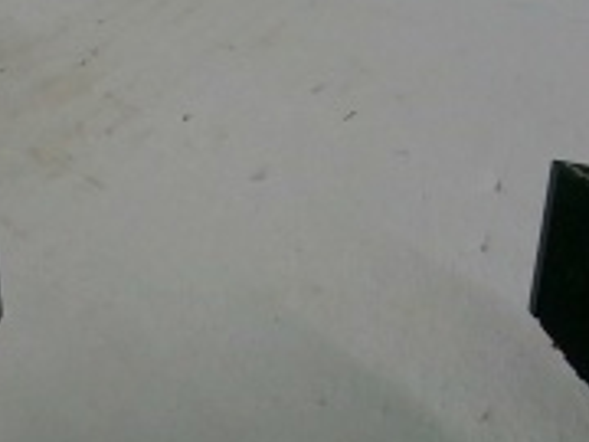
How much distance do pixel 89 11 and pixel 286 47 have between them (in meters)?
0.07

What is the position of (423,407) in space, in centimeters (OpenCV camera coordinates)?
(2.2, 3.3, 13.5)

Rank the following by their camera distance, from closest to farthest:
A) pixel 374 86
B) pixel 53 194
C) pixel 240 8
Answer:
pixel 53 194 → pixel 374 86 → pixel 240 8

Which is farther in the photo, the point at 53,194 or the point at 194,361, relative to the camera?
the point at 53,194

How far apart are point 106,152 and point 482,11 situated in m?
0.12

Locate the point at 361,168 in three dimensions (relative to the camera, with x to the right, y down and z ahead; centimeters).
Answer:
(1.6, -1.3, 17.7)

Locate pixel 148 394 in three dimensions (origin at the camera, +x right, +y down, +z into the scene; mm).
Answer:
(-28, 33, 136)

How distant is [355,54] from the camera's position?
0.691 ft

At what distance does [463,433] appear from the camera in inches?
5.17

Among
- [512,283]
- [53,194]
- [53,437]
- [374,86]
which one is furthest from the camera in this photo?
[374,86]

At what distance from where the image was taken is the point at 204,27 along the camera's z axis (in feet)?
0.74

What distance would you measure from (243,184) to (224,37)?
0.220 ft

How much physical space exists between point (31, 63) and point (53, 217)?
72 millimetres

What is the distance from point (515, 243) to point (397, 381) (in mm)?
43

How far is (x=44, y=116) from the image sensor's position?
196mm

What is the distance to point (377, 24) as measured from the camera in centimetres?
22.1

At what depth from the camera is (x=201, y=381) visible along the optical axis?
0.14 metres

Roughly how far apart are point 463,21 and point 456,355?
0.385ft

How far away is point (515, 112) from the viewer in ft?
0.62

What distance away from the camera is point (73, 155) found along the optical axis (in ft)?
0.60

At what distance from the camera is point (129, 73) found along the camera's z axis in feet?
0.68

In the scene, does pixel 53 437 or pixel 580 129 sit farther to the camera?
pixel 580 129

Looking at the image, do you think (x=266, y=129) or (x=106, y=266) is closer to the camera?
(x=106, y=266)
